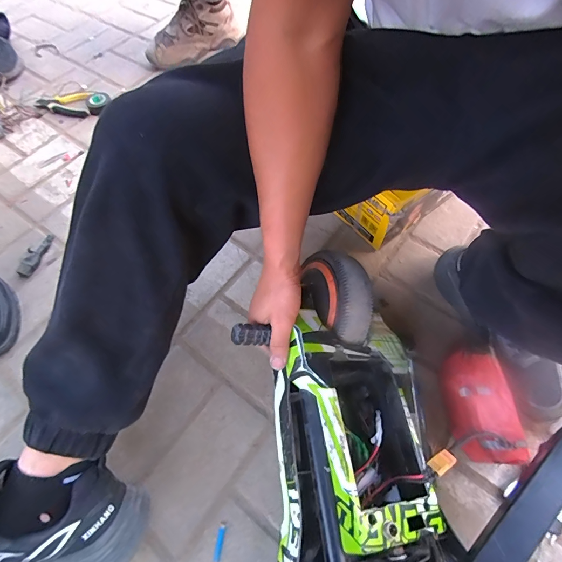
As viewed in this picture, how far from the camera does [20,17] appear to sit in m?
1.025

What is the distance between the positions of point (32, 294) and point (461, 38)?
692mm

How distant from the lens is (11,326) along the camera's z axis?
0.538 m

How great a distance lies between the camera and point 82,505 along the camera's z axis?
0.342 metres

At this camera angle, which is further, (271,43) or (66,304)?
(66,304)

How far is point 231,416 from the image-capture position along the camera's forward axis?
477 millimetres

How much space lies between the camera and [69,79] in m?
0.867

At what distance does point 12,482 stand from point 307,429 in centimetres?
30.7

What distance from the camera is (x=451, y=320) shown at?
53.5cm

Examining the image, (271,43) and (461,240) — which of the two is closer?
(271,43)

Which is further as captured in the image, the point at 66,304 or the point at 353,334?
the point at 353,334

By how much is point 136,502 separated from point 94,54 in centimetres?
110.7

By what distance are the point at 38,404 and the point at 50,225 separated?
452mm

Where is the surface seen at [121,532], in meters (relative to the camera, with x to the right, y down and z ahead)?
(-0.170, 0.267, 0.355)

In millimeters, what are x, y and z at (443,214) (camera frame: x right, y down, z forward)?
(310, -127, 636)

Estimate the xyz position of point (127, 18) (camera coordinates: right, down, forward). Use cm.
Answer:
(-47.3, -80.6, 102.7)

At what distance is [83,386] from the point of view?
33.6 centimetres

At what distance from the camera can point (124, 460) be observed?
17.61 inches

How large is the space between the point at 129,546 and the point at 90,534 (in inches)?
1.64

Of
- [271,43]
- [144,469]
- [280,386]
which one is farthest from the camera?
[144,469]

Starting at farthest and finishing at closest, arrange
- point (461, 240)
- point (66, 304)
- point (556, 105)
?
point (461, 240) → point (66, 304) → point (556, 105)

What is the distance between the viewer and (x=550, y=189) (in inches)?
9.24

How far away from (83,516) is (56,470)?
54 mm
